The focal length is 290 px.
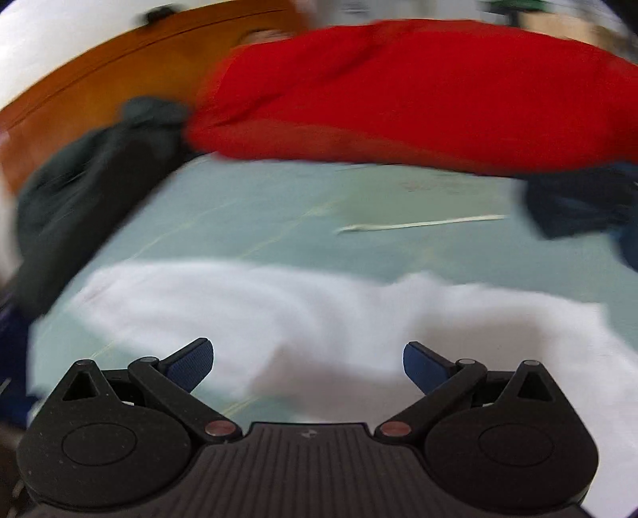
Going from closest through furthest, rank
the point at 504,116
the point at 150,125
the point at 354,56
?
the point at 504,116 → the point at 354,56 → the point at 150,125

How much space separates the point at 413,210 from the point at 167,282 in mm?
279

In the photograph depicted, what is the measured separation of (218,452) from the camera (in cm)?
5.0

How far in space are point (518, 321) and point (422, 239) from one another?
126 mm

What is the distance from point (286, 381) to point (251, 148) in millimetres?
488

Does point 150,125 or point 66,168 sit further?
point 150,125

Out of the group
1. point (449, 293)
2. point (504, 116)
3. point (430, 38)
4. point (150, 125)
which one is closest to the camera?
point (449, 293)

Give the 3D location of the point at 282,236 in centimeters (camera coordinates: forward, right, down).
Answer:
(32.6, -2.9, -4.2)

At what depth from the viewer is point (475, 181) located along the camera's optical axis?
31.3 cm

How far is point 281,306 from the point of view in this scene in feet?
0.79

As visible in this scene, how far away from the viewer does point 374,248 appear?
27.2cm

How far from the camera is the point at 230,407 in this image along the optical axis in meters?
0.18

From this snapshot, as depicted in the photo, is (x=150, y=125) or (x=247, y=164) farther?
(x=150, y=125)

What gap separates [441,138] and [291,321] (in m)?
0.31

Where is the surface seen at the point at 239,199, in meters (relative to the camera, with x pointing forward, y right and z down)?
(0.428, -0.103, -0.112)

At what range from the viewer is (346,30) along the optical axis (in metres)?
0.52

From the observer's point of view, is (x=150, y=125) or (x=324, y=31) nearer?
(x=324, y=31)

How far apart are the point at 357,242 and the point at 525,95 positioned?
0.33m

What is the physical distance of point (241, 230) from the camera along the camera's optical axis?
1.166ft

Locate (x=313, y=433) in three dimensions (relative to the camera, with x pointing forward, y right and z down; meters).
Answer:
(0.058, 0.001, 0.035)

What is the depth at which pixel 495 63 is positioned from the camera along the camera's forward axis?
298 millimetres

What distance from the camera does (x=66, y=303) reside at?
0.36 m

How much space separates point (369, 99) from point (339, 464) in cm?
46.9
